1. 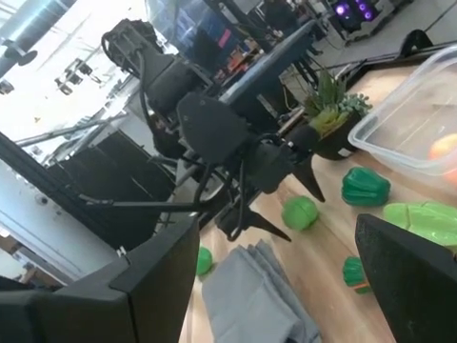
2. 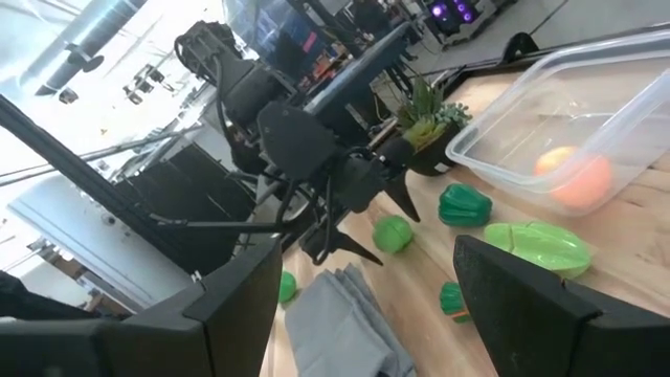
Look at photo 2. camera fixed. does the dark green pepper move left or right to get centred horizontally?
left
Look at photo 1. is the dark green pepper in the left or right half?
right
